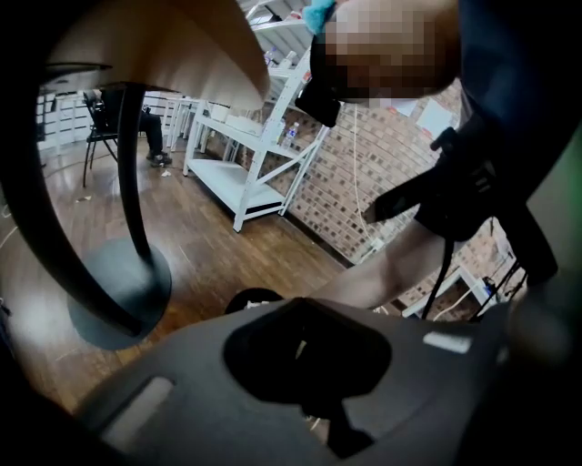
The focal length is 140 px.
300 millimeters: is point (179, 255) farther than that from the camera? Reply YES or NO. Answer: YES
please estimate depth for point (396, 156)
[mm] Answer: Roughly 772 millimeters from the viewpoint.
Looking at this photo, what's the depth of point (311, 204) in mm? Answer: Maybe 1216 millimeters.
